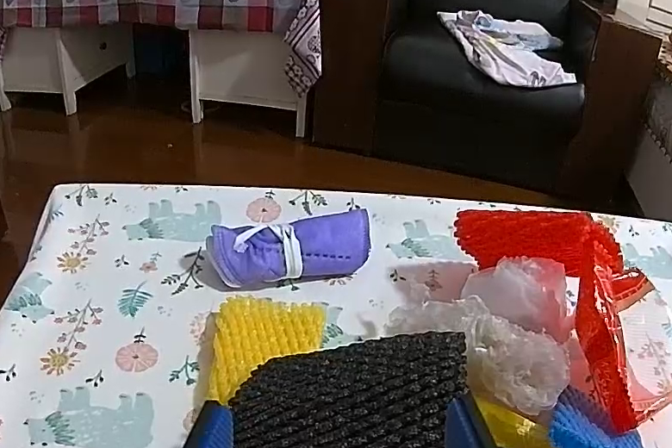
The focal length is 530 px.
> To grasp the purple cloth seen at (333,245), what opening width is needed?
About 32mm
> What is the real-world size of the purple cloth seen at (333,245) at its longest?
About 97mm
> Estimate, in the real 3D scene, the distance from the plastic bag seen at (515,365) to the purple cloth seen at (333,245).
About 142mm
